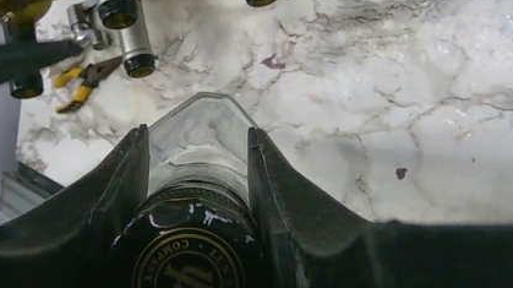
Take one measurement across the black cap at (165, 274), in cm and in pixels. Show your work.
Actual size ≈ 3.1 cm
Opposite edges: (108, 274), (271, 274)
Size in pixels = 271 − 108 = 163 px
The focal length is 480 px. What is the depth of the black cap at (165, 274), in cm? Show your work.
Depth = focal length × actual size ÷ size in pixels = 480 × 3.1 ÷ 163 = 9.1 cm
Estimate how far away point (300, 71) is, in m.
0.416
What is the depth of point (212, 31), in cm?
49.4
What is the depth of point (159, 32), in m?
0.554
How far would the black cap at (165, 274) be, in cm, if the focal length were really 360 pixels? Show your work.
Depth = focal length × actual size ÷ size in pixels = 360 × 3.1 ÷ 163 = 6.8 cm
